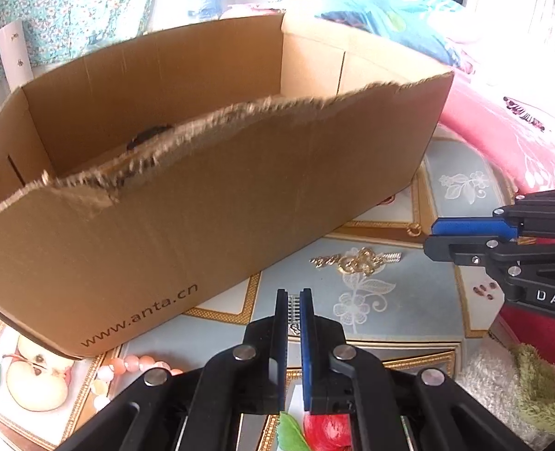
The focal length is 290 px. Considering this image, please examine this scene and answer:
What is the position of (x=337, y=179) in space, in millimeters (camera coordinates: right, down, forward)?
(34, -26, 156)

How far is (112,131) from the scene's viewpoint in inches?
9.93

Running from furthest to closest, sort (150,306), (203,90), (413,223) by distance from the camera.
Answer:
1. (203,90)
2. (413,223)
3. (150,306)

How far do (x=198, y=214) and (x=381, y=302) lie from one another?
12.3 centimetres

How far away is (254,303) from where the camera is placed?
0.164 metres

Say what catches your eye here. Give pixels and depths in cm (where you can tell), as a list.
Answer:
- pink bead bracelet (126, 366)
- brooch (359, 260): 18.7 cm
- brown cardboard box (181, 221): 10.7 cm

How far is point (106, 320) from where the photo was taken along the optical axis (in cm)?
11.8

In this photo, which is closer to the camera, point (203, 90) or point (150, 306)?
point (150, 306)

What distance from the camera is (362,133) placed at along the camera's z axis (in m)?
0.138

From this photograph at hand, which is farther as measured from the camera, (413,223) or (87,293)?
(413,223)

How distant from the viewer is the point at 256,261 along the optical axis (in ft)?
0.545

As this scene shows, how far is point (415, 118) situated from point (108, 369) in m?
0.248

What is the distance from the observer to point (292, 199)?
0.144 meters

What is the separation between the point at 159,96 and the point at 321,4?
1.263 ft

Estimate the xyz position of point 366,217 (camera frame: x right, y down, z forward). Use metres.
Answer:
(0.069, -0.006, 0.213)

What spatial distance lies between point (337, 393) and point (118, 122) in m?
0.301

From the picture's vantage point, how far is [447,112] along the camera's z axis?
316 mm

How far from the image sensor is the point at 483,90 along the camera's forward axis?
404mm
